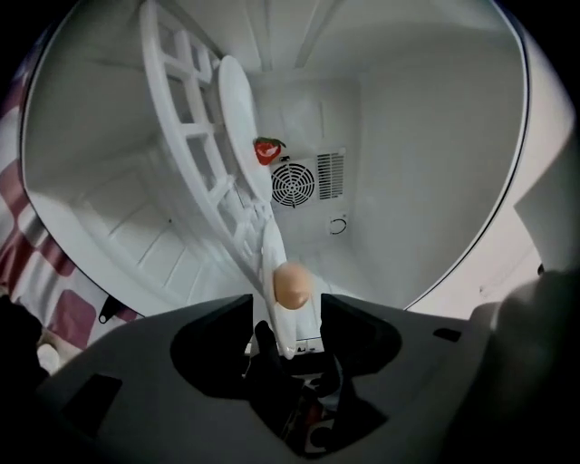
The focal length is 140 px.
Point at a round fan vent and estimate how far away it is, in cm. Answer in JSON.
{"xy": [293, 181], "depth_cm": 22.2}
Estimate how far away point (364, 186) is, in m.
0.218
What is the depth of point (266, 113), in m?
0.159
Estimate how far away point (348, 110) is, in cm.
15.8
